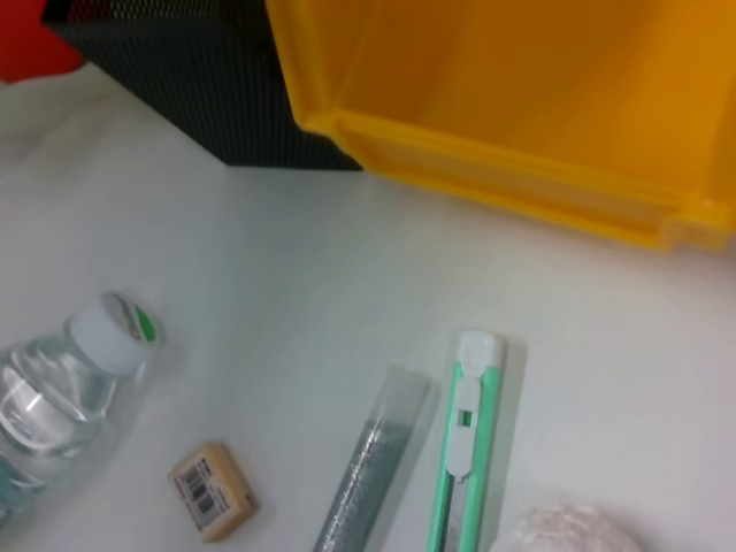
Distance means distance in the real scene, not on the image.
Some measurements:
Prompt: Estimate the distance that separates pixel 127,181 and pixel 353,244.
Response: 130 mm.

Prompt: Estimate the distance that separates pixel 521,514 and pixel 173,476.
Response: 132 mm.

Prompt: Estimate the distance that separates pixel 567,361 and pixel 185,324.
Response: 160 mm.

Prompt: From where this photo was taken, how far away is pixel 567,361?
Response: 238 mm.

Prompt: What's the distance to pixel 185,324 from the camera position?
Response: 300 mm.

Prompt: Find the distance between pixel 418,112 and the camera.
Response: 277 mm.

